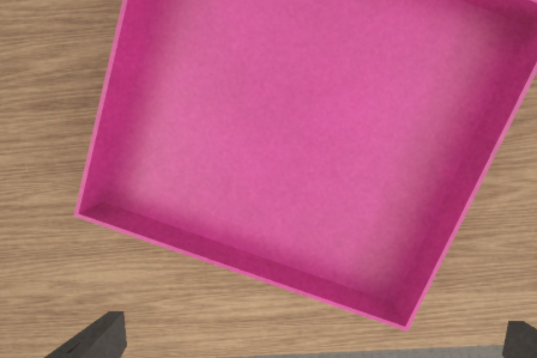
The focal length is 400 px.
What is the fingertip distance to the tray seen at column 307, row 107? 10.3 inches.
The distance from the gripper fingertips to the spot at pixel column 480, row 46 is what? 12.3 inches.
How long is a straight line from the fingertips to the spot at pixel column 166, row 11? 12.2 inches.
